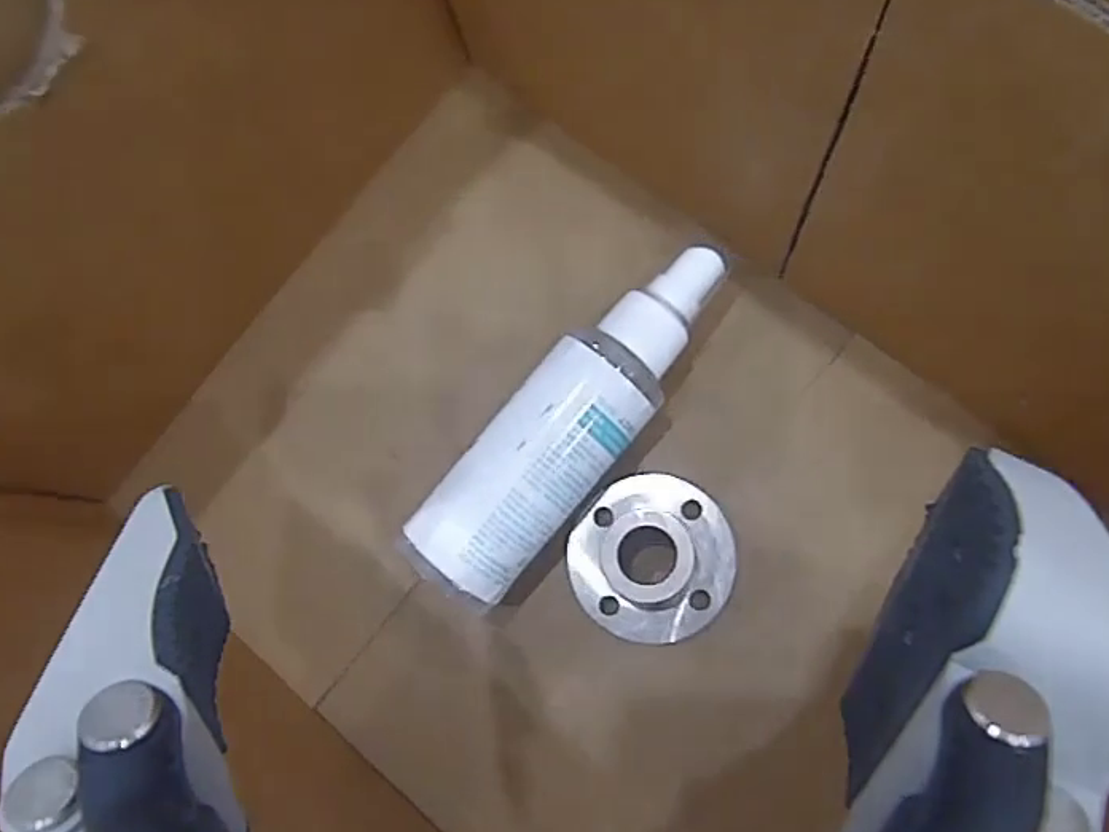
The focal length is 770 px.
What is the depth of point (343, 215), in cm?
28.6
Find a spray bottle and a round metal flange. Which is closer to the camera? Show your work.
Spray bottle: pixel (545, 437), depth ≈ 23.4 cm
Round metal flange: pixel (655, 555), depth ≈ 26.1 cm
Compare the depths: 23.4 < 26.1
Answer: spray bottle
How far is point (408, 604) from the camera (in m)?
0.271
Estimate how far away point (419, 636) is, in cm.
26.9
